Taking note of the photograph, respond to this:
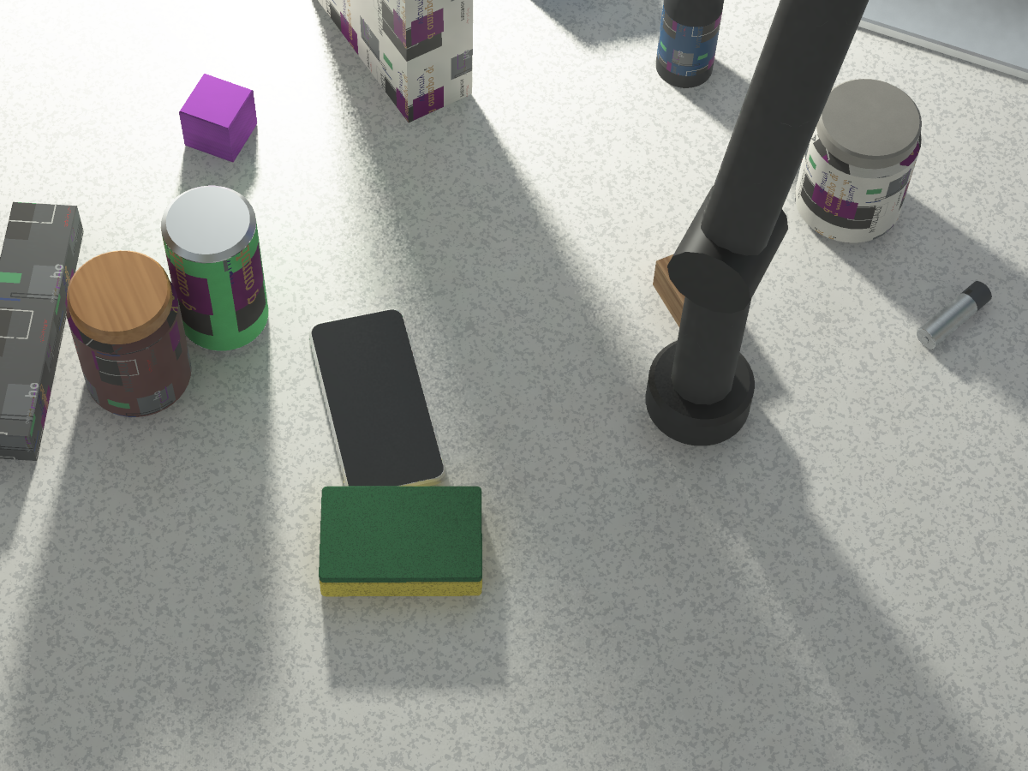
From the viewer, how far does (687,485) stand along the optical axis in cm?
146.3

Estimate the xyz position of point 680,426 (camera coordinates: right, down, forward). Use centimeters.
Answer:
(11.8, 2.9, 145.8)

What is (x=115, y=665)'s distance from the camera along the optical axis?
1379 millimetres

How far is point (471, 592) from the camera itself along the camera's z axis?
4.612ft

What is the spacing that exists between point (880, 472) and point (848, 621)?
0.122 metres

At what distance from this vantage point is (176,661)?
4.533 feet

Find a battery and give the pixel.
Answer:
(953,314)

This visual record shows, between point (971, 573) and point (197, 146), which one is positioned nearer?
point (971, 573)

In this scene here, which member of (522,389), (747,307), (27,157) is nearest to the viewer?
(747,307)

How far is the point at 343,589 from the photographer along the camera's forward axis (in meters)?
1.399

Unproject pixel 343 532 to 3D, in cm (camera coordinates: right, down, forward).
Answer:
(-11.6, 10.1, 140.4)

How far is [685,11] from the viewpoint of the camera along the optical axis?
1580mm

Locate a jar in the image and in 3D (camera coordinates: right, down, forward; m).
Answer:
(128, 333), at (-0.261, -0.035, 1.388)

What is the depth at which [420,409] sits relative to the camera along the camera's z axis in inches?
58.27

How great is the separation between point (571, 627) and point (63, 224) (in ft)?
1.597

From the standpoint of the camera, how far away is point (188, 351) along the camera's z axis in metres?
1.476

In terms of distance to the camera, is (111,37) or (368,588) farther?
(111,37)

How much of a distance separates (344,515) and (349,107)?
383mm

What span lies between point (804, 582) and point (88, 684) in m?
0.494
